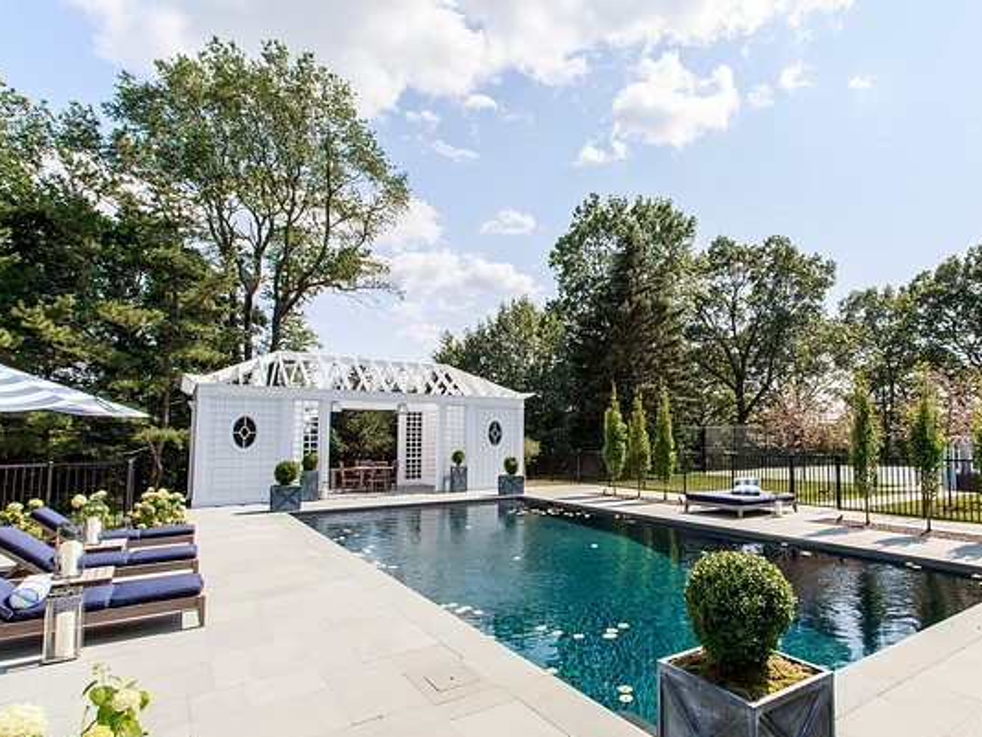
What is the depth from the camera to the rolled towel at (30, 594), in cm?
426.6
